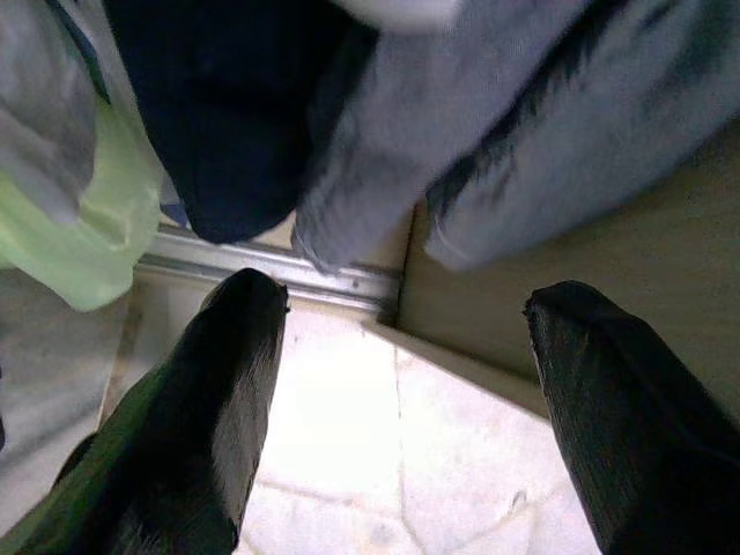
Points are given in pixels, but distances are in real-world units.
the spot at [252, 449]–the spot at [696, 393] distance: 6.9 cm.
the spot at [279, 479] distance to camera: 68.7 cm.
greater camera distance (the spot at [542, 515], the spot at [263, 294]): The spot at [542, 515].
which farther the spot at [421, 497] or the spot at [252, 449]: The spot at [421, 497].
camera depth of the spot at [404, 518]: 72.1 cm.
